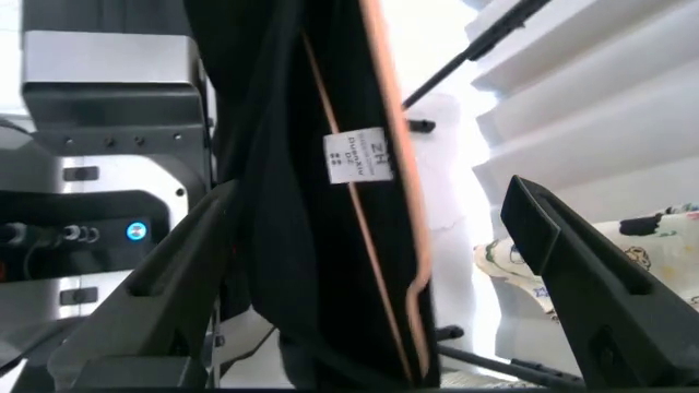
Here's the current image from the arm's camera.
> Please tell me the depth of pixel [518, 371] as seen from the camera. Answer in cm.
69.1 centimeters
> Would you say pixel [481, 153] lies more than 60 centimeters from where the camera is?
Yes
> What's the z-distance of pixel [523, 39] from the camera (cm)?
113.8 centimeters
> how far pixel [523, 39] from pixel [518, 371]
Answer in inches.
39.2 inches
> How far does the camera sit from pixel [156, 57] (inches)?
12.8 inches
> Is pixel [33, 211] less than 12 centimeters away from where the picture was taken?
No
